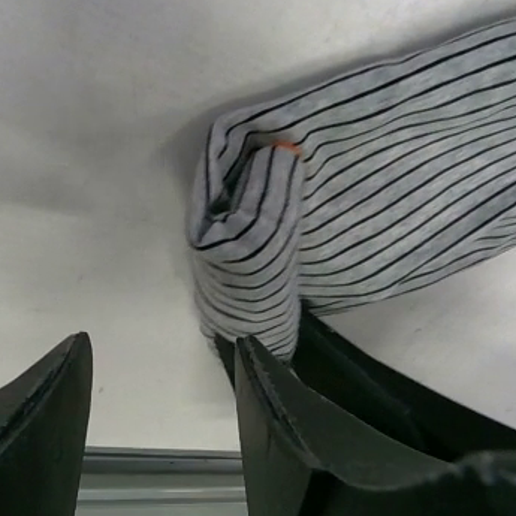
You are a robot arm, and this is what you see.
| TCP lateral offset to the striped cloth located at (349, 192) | right: 58mm |
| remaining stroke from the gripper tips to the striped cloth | 64mm |
